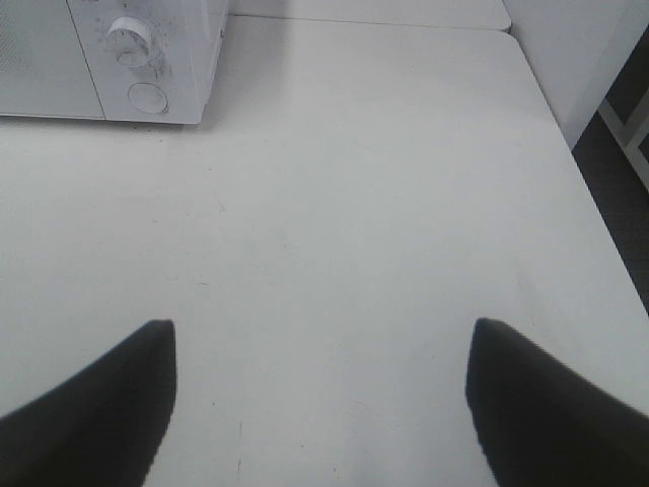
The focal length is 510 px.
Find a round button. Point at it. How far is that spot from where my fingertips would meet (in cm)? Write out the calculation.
Where the fingertips would meet: pixel (325, 356), depth ≈ 12.0 cm
Round button: pixel (147, 96), depth ≈ 48.1 cm
Ahead = object depth − fingertip depth = 48.1 − 12.0 = 36.1 cm
Right of the fingertips ≈ -16.7 cm
Down from the fingertips ≈ -15.2 cm
Distance = √(ahead² + right² + down²) = √(36.1² + (-16.7)² + (-15.2)²) = 42.6 cm
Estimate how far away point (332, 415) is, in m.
0.353
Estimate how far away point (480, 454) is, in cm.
34.4
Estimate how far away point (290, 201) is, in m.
0.474
